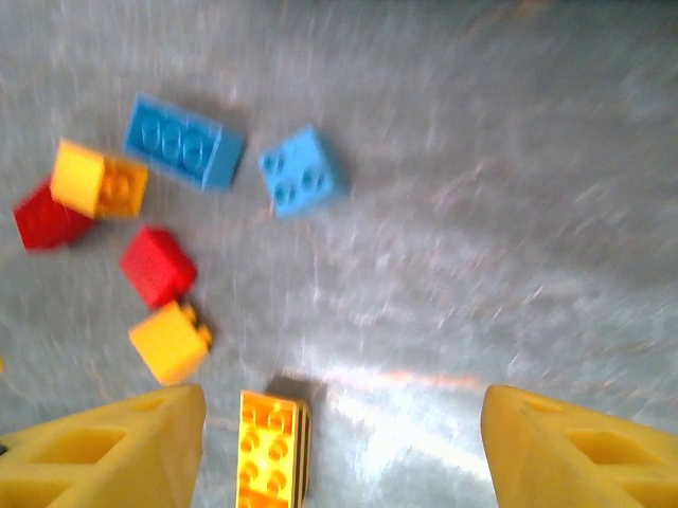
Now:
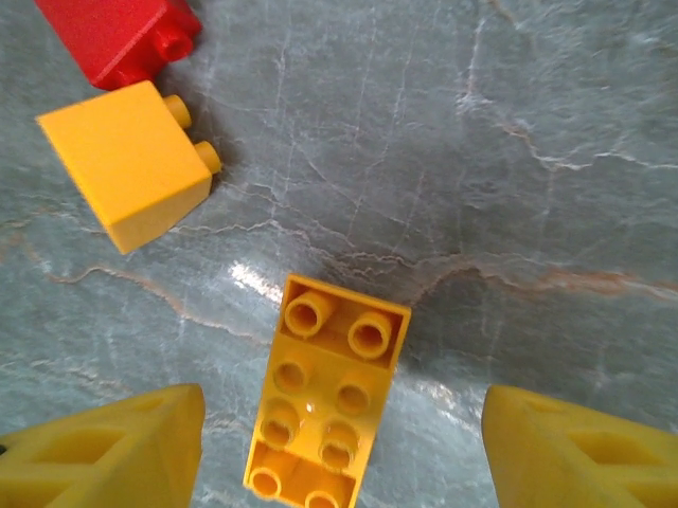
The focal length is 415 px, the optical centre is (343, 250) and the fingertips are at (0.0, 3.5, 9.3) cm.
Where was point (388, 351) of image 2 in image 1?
[289, 428]
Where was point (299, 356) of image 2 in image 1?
[248, 435]
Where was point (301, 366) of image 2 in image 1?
[248, 440]
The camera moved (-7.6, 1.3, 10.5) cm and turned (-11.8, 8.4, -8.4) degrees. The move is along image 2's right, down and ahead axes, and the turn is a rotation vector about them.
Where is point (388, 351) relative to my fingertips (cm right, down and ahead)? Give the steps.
Same point in image 1: (289, 428)
Lens distortion: small
Without the rotation = (289, 428) rotated by (11.8, -8.4, 8.4) degrees = (212, 324)
Parallax in x = 212 - 388 = -176 px
Pixels from centre = 212 - 343 = -131 px
Depth = (focal length · move right - pixels from centre · move ahead) / parallax = (415 · (-7.6) - (-131) · 10.5) / (-176) = (-3154 - (-1375.5)) / (-176) = -1778.5 / (-176) = 10.1 cm
Right of the camera = (x - centre x) · depth / focal length = (388 - 343) · 10.1 / 415 = 1.1 cm
Down from the camera = (y - centre y) · depth / focal length = (351 - 250) · 10.1 / 415 = 2.5 cm
Offset = (right, down, depth) - fingertips = (1.1, 2.5, 10.1) - (0.0, 3.5, 9.3) = (1.1, -1.0, 0.8) cm
Between the fingers? maybe
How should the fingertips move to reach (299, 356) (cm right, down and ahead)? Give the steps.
Same point in image 1: (248, 435)
Lens distortion: small
Without the rotation = (248, 435) rotated by (11.8, -8.4, 8.4) degrees = (170, 327)
Parallax in x = 170 - 299 = -129 px
Pixels from centre = 170 - 343 = -173 px
Depth = (focal length · move right - pixels from centre · move ahead) / parallax = (415 · (-7.6) - (-173) · 10.5) / (-129) = (-3154 - (-1816.5)) / (-129) = -1337.5 / (-129) = 10.4 cm
Right of the camera = (x - centre x) · depth / focal length = (299 - 343) · 10.4 / 415 = -1.1 cm
Down from the camera = (y - centre y) · depth / focal length = (356 - 250) · 10.4 / 415 = 2.7 cm
Offset = (right, down, depth) - fingertips = (-1.1, 2.7, 10.4) - (0.0, 3.5, 9.3) = (-1.1, -0.8, 1.1) cm
Between the fingers? maybe
